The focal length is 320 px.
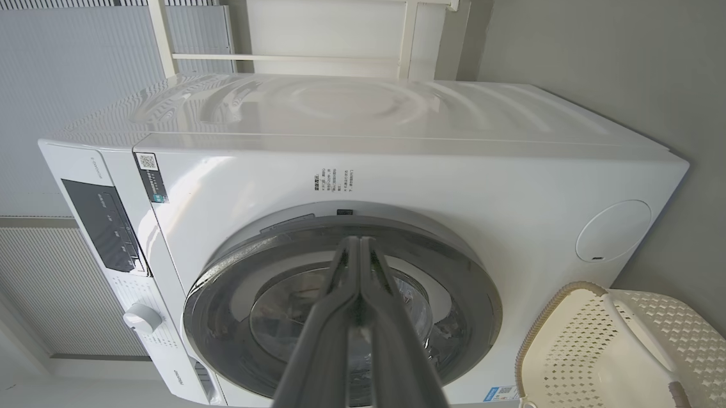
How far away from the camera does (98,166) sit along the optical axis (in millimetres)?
336

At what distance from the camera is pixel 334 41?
0.972 metres

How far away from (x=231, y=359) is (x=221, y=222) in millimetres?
250

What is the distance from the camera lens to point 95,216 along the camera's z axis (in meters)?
0.373

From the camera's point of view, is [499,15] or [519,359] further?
[499,15]

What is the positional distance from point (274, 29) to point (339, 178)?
825 mm

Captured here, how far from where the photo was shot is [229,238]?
0.392 m

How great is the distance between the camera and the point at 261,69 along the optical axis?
1000 mm

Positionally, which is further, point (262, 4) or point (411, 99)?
point (262, 4)

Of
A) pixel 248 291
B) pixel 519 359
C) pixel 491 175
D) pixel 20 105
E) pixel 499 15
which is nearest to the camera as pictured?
pixel 491 175

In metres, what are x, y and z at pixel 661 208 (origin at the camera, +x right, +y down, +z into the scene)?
(0.372, 0.006, 0.387)

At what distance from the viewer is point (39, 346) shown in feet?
4.935

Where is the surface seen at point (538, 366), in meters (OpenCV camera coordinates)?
(0.289, 0.266, 0.519)

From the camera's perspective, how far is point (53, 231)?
1182 millimetres

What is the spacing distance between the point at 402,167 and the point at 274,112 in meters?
0.204

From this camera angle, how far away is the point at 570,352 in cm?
49.8

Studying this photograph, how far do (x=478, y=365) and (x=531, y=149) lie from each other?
0.414 meters

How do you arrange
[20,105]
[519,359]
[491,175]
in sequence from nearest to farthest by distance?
[491,175], [519,359], [20,105]

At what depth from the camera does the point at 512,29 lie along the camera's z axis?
2.528 ft

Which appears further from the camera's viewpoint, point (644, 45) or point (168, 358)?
point (168, 358)

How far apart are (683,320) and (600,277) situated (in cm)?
10.6

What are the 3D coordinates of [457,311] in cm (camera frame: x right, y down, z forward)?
(12.7, 14.3, 42.5)

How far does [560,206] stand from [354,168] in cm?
25.4
